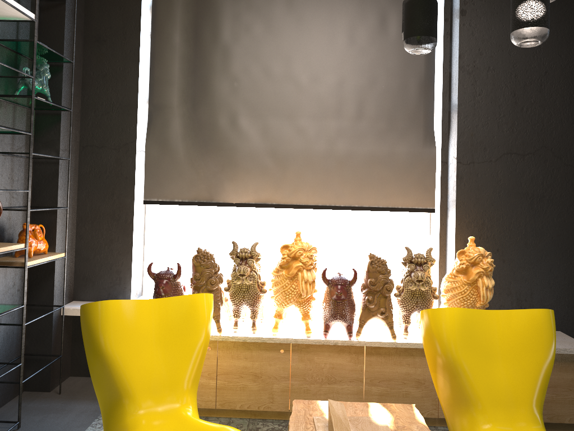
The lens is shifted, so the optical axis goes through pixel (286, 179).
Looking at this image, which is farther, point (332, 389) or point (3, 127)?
point (332, 389)

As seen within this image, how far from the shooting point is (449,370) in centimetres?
232

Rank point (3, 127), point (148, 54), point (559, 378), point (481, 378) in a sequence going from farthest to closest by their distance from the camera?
1. point (148, 54)
2. point (559, 378)
3. point (3, 127)
4. point (481, 378)

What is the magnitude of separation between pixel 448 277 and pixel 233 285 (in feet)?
4.36

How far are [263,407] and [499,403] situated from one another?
1.42 meters

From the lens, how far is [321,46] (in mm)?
3729

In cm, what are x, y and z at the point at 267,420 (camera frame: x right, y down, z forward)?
(-12, 149, 307)

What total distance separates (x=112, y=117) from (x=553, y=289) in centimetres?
340

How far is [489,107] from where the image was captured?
346 cm

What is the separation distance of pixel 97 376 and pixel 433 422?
2020 millimetres

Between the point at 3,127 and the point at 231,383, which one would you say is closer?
the point at 3,127

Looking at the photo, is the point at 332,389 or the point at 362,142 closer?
the point at 332,389

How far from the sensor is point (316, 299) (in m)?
3.95

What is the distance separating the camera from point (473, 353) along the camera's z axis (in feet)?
7.64

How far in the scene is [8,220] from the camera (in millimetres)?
3185

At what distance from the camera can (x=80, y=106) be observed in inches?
148

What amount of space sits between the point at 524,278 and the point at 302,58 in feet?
7.29

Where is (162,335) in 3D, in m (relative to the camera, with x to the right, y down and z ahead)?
(-0.61, 0.76, 2.43)

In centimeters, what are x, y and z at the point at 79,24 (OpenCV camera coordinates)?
(-155, -116, 370)

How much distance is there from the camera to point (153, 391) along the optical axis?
7.59ft

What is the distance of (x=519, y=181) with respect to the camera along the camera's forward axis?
11.3 feet

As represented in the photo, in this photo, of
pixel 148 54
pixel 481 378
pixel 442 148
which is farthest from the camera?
pixel 148 54

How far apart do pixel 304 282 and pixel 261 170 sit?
104 cm
